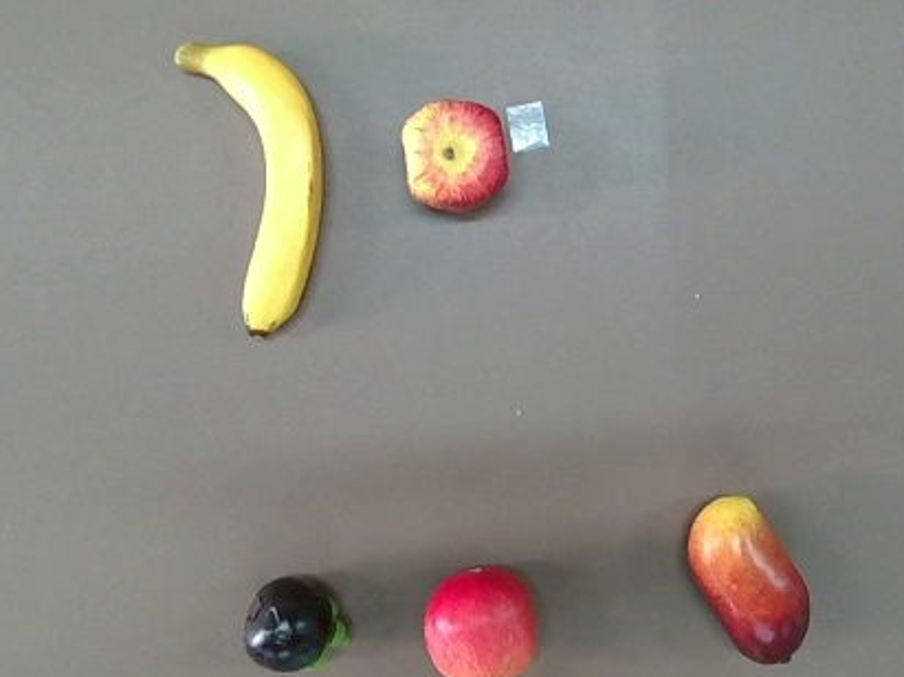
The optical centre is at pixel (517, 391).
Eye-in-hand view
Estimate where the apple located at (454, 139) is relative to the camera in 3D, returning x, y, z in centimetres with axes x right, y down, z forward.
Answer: (-3.8, -15.1, 51.0)
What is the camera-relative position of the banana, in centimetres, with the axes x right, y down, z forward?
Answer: (-17.1, -20.2, 53.0)
